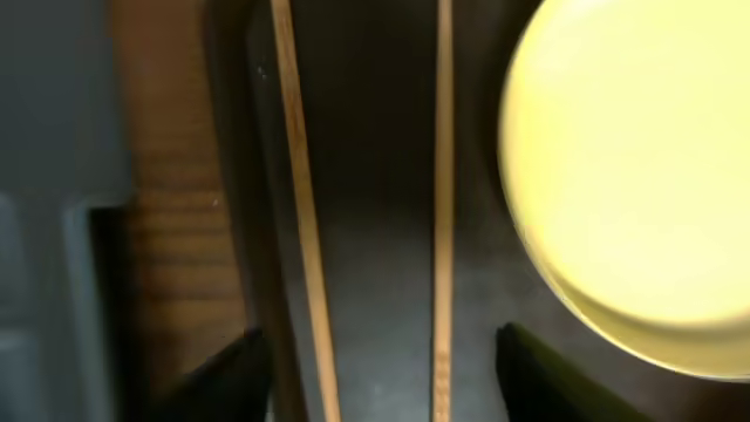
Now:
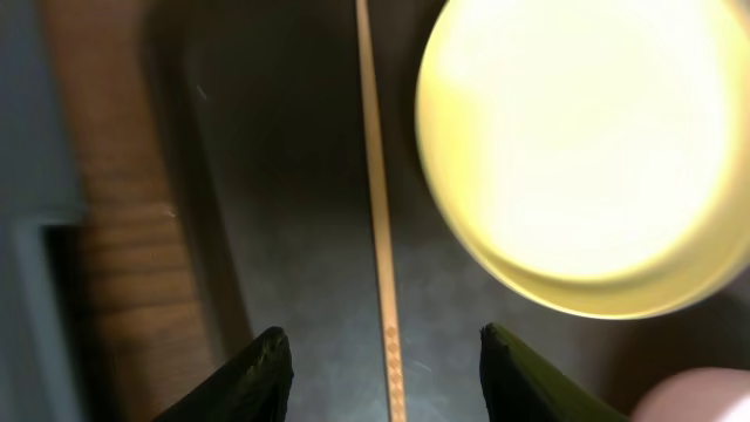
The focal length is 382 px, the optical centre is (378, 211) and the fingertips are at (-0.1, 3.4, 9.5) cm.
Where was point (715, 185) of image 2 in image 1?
out of view
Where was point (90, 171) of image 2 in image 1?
[142, 154]
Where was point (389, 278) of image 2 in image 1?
[446, 297]
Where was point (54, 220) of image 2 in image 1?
[102, 203]
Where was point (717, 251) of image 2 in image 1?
out of view
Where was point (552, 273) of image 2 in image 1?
[626, 309]
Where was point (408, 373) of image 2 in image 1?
[456, 402]
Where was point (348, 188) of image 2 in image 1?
[410, 196]
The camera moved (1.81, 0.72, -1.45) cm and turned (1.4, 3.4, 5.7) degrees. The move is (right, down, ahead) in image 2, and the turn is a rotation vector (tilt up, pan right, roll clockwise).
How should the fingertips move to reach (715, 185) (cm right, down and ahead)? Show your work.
Same point in image 1: out of view, so can't triangulate
Estimated depth ≈ 19.5 cm
Right of the camera ≈ 17.5 cm
Down from the camera ≈ -1.4 cm
From the fingertips = (right, down, depth) - fingertips = (17.5, -1.4, 19.5) - (-0.1, 3.4, 9.5) = (17.6, -4.8, 10.0) cm
If I closed now, would that point be between the fingertips? no
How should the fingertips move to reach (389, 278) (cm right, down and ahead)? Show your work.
Same point in image 1: (446, 297)
Lens distortion: small
Corrected for the turn = (446, 297) rotated by (-1.4, -3.4, -5.7) degrees = (432, 300)
Shift in x = 432 - 389 = 43 px
Pixels from centre = 432 - 378 = 54 px
Depth = (focal length × move right - pixels from centre × move ahead) / shift = (382 × 1.81 - 54 × (-1.45)) / 43 = (691.42 - (-78.3)) / 43 = 769.72 / 43 = 17.9 cm
Right of the camera = (x - centre x) × depth / focal length = (389 - 378) × 17.9 / 382 = 0.5 cm
Down from the camera = (y - centre y) × depth / focal length = (278 - 211) × 17.9 / 382 = 3.1 cm
From the fingertips = (right, down, depth) - fingertips = (0.5, 3.1, 17.9) - (-0.1, 3.4, 9.5) = (0.6, -0.3, 8.4) cm
If I closed now, would that point be between the fingertips? no
